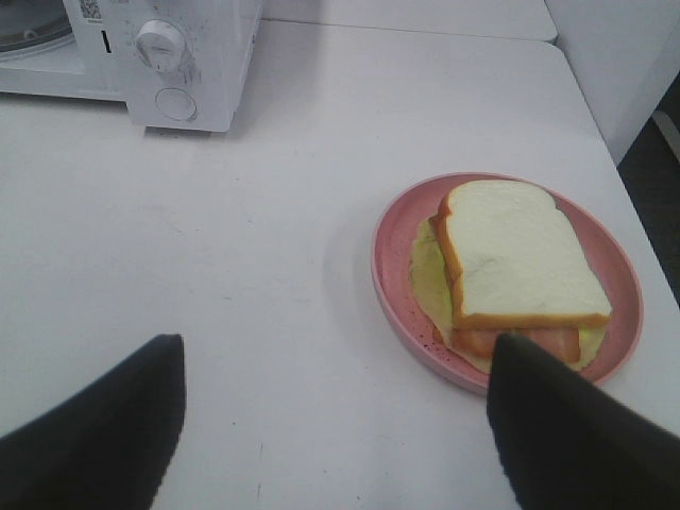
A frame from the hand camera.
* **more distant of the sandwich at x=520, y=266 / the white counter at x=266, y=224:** white counter
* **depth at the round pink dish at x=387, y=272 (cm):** 43
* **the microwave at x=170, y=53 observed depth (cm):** 43
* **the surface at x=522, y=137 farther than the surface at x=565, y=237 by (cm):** 16
